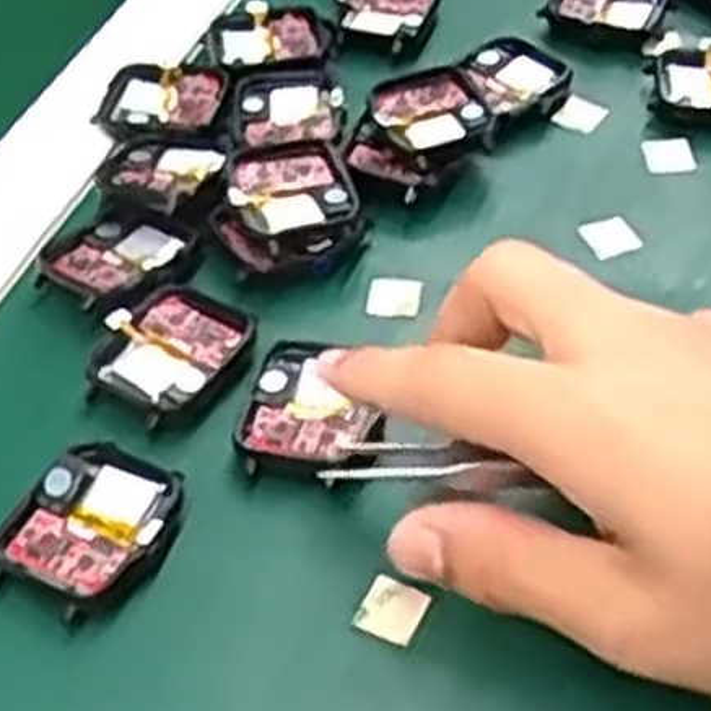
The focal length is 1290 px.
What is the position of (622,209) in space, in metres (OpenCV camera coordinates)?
(0.088, -0.048, 0.419)

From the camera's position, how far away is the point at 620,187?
42.5 centimetres

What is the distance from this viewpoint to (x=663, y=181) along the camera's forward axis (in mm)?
427

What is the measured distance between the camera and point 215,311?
15.11 inches

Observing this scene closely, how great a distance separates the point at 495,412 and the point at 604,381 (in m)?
0.03

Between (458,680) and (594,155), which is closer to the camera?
(458,680)

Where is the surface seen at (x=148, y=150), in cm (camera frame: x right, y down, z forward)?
(-7.0, -7.0, 43.8)

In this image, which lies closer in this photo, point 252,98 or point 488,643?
point 488,643

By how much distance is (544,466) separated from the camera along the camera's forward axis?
279mm

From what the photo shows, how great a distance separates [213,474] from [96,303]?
0.237 ft

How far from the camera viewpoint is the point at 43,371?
1.220 ft

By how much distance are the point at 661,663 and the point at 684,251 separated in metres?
0.17

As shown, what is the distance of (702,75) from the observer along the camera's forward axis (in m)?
0.45

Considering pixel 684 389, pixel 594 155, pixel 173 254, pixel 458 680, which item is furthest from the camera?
pixel 594 155

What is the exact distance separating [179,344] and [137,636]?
0.09 meters

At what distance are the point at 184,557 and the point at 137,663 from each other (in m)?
0.03

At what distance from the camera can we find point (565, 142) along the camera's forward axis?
444 millimetres

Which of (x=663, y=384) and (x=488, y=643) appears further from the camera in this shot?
(x=488, y=643)

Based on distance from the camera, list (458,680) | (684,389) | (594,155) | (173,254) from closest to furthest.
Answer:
(684,389)
(458,680)
(173,254)
(594,155)

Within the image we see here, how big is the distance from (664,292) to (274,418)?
5.28 inches

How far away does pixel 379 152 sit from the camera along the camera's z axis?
1.401 feet

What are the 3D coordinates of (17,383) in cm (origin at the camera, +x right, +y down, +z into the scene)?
(-9.6, 0.8, 37.1)

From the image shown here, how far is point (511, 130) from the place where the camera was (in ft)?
1.45
